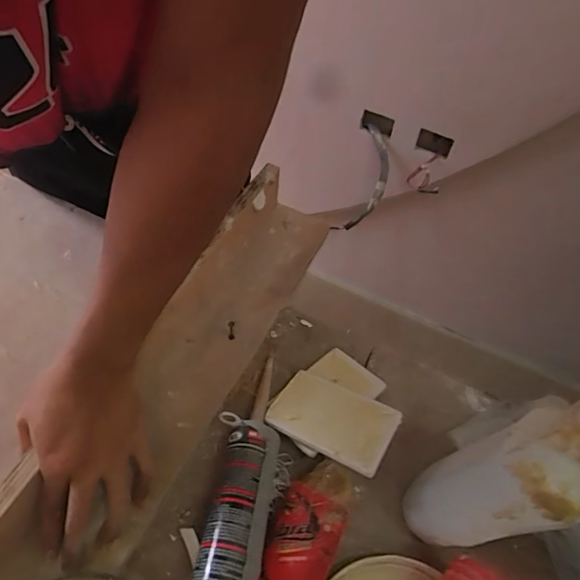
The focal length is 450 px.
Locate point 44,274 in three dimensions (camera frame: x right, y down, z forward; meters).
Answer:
(-0.322, -0.020, 0.574)

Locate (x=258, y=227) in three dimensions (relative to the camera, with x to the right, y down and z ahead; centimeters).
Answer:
(-4.7, -8.9, 64.6)

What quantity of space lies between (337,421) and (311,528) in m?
0.10

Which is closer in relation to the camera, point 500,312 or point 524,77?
point 524,77

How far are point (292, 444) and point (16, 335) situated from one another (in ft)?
1.14

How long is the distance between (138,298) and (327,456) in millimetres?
242

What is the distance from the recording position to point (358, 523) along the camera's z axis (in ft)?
1.46

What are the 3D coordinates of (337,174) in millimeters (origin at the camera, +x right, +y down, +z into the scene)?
(114, -284, 1116)

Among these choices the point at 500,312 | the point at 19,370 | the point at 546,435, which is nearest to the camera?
the point at 546,435

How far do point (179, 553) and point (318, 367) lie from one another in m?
0.23

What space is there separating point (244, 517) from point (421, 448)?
0.721ft

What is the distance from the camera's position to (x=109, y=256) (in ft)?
1.06

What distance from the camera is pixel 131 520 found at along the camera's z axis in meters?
0.40

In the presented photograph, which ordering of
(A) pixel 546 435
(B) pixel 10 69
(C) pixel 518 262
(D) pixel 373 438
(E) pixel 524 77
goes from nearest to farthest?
(B) pixel 10 69, (A) pixel 546 435, (D) pixel 373 438, (E) pixel 524 77, (C) pixel 518 262

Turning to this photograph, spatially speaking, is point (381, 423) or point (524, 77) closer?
point (381, 423)

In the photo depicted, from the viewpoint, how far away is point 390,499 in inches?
18.13

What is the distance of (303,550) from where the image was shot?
0.38m

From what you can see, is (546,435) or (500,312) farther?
(500,312)

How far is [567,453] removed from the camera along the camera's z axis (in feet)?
0.95

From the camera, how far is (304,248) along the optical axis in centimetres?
61.6

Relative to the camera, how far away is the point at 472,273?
1352mm

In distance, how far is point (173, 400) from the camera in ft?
1.56

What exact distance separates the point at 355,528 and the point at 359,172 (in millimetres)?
851
